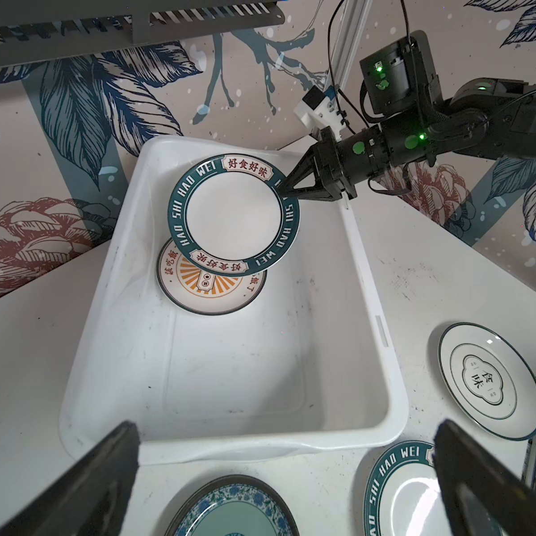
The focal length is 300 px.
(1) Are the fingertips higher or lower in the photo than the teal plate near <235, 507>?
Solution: higher
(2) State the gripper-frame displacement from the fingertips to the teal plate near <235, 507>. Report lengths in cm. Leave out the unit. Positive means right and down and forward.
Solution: (-5.5, +30.1, +13.0)
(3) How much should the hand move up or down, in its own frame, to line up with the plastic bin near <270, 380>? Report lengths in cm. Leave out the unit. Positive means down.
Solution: +25.1
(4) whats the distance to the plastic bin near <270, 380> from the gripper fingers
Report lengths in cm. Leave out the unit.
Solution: 36.0
